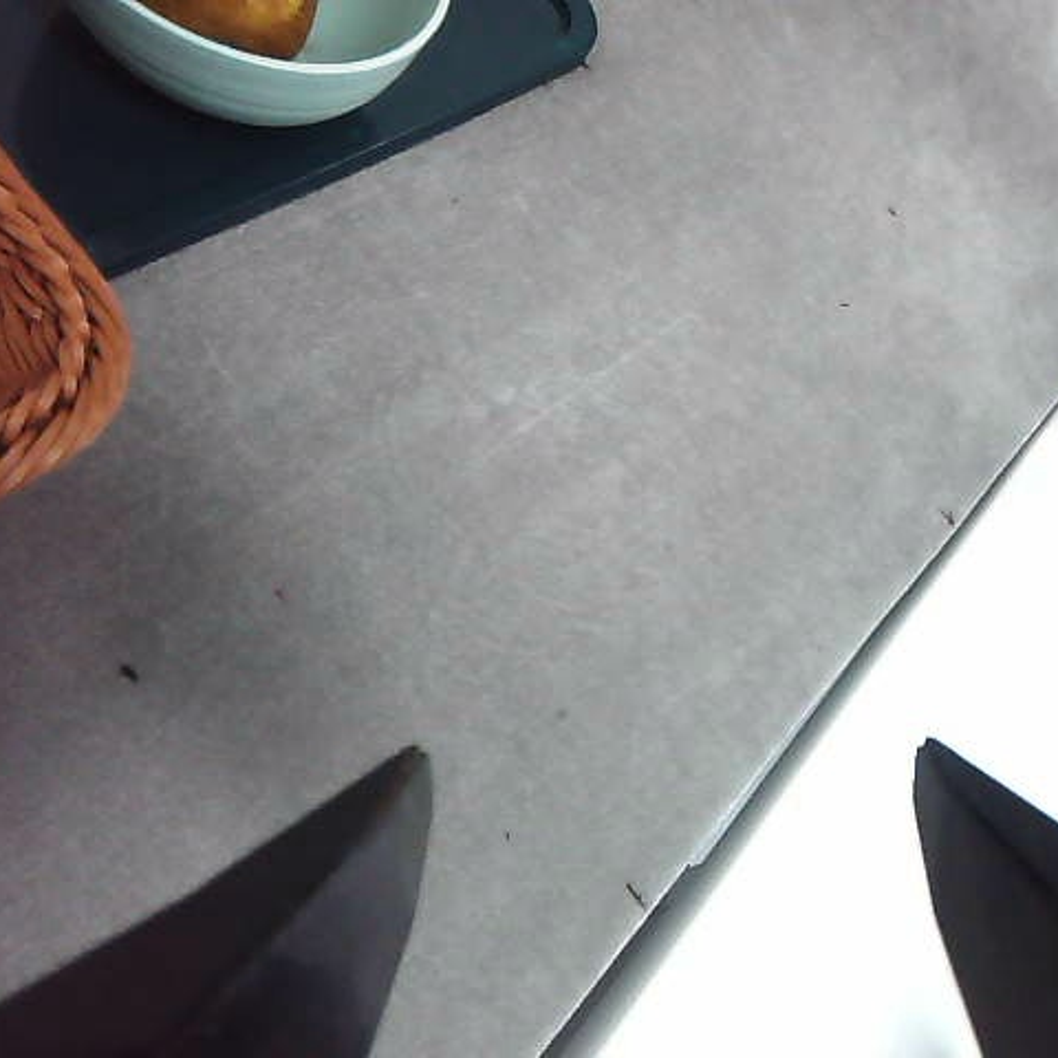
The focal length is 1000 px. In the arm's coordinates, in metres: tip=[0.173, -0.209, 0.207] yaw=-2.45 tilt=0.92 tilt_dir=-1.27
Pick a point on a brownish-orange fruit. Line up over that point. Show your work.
Brownish-orange fruit: at (258, 34)
Where the gripper would land: (376, 918)
Offset right in the picture ≈ -0.077 m
Offset up in the picture ≈ 0.248 m
Picture right, in the arm's axes = (cos(yaw), sin(yaw)) = (cos(-2.45), sin(-2.45)) = (-0.770, -0.638)
Picture up, in the arm's axes = (-sin(yaw), cos(yaw)) = (0.638, -0.770)
Move = offset right · picture right + offset up · picture up = -0.077 · (-0.770, -0.638) + 0.248 · (0.638, -0.770) = (0.218, -0.142) m
New position = tip + move = (0.173, -0.209) + (0.218, -0.142) = (0.391, -0.351) m
Distance to move = √(0.218² + (-0.142)²) = 0.260 m
Lined up already (within 0.02 m)? 0.260 ≥ 0.02, so no
